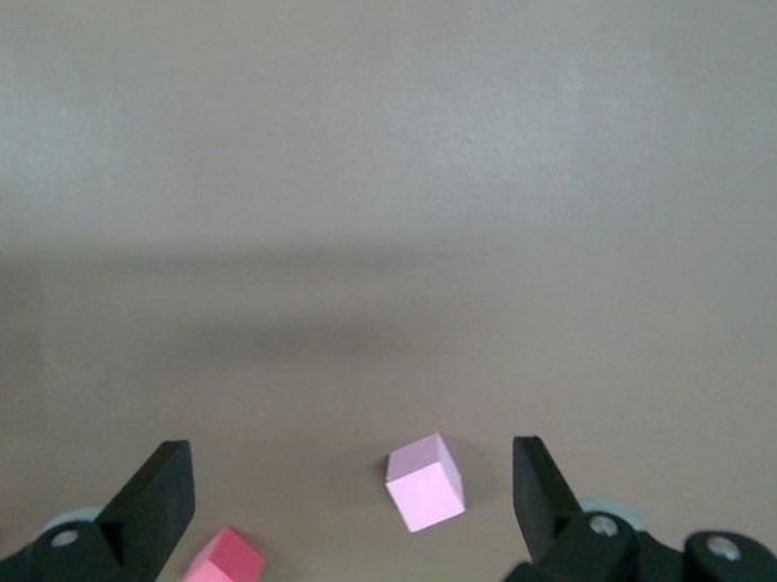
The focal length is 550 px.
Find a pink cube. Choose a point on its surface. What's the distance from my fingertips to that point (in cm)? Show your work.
Where the fingertips would meet: at (354, 444), depth ≈ 16.4 cm
Pink cube: at (422, 484), depth ≈ 54.4 cm
Ahead = object depth - fingertip depth = 54.4 - 16.4 = 38.0 cm
Right of the fingertips ≈ 4.3 cm
Down from the fingertips ≈ 17.8 cm
Distance = √(ahead² + right² + down²) = √(38.0² + 4.3² + 17.8²) = 42.2 cm
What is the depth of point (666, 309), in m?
0.569
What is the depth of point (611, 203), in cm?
55.9
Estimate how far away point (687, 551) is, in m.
0.101
